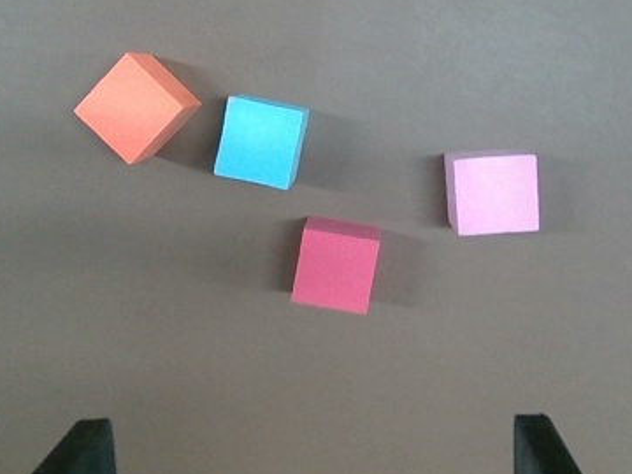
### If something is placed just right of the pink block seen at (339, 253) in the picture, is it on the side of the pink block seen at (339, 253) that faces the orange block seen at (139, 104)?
No.

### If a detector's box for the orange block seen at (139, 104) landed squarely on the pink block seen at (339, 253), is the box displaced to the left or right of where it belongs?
Right.

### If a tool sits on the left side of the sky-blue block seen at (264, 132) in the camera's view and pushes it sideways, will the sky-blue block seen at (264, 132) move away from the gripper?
No.

